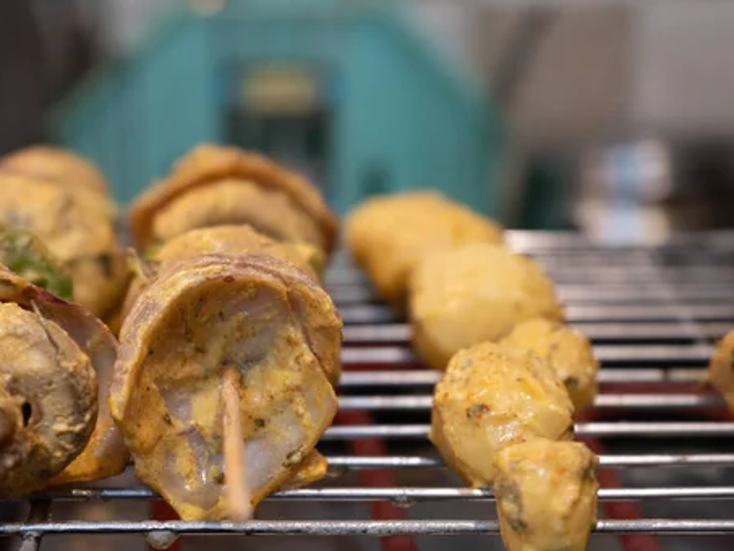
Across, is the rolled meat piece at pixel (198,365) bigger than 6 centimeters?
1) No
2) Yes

1

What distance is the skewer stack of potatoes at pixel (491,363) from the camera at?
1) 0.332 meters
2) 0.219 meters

1

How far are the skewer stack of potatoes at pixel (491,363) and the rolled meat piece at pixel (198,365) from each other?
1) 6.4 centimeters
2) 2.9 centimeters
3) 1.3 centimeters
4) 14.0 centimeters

1

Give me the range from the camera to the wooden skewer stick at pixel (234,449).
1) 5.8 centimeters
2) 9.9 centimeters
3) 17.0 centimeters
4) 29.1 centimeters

4

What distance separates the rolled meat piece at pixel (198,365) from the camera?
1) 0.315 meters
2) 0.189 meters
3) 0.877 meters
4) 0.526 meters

1

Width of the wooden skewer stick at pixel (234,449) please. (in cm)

0.3 centimeters.

